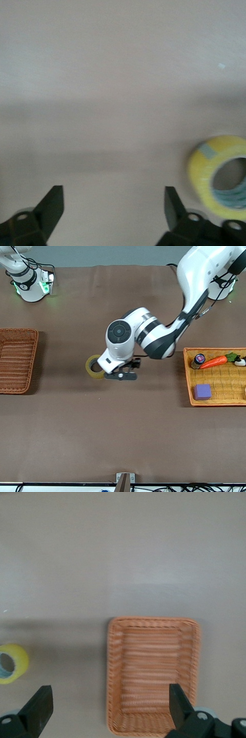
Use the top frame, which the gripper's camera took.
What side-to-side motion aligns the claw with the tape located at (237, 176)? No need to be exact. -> 182 mm right
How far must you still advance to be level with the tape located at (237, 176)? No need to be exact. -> 139 mm
